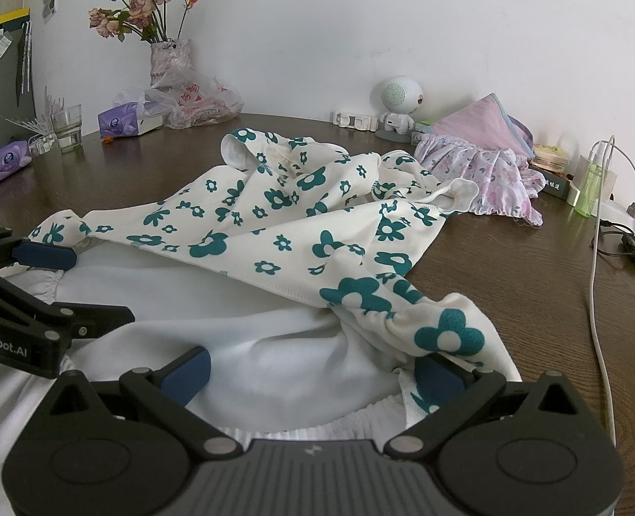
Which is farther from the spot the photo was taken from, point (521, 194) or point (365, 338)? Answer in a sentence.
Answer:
Point (521, 194), it's more distant.
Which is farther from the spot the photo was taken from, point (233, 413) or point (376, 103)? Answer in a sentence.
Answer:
Point (376, 103), it's more distant.
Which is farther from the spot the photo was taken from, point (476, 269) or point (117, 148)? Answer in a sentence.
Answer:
Point (117, 148), it's more distant.
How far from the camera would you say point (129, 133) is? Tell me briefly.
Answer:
Approximately 540 mm.
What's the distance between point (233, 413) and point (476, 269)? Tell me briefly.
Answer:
Just about 193 mm.
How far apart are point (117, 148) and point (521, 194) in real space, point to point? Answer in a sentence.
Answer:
My estimate is 658 mm.
